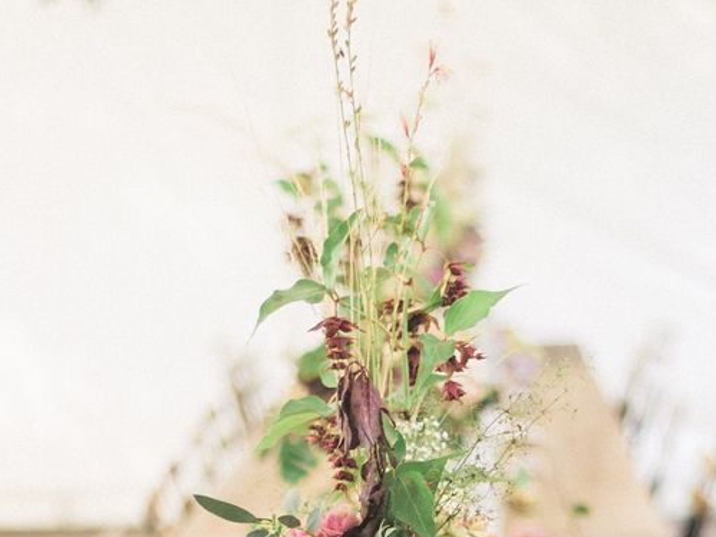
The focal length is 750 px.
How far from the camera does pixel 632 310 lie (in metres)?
3.47

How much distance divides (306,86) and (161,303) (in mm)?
1197

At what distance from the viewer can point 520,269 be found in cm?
347

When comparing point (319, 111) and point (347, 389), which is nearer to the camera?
point (347, 389)

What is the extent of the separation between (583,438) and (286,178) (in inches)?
74.6

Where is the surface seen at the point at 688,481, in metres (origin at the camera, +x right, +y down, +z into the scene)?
(1.61, 1.04, 3.66)

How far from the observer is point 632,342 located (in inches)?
139

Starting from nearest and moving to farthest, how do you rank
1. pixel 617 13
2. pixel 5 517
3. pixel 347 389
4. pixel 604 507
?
pixel 347 389, pixel 604 507, pixel 617 13, pixel 5 517

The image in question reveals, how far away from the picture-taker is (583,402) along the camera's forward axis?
2720 mm

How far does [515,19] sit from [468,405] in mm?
2612

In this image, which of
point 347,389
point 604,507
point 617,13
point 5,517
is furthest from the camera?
point 5,517

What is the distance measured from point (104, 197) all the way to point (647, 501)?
2.48m

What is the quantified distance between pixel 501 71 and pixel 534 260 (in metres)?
0.86

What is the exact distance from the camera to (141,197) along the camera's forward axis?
334 centimetres

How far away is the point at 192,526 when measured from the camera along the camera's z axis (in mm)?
2034

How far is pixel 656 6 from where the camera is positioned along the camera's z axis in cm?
304

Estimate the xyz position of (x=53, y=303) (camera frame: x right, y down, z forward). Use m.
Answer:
(-1.40, 0.16, 3.45)

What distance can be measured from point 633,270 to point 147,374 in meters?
2.31

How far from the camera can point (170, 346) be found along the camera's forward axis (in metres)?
3.54

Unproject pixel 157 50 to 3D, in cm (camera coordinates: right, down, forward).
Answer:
(-82, -89, 310)

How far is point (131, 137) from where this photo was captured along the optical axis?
326 cm

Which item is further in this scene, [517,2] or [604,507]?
[517,2]
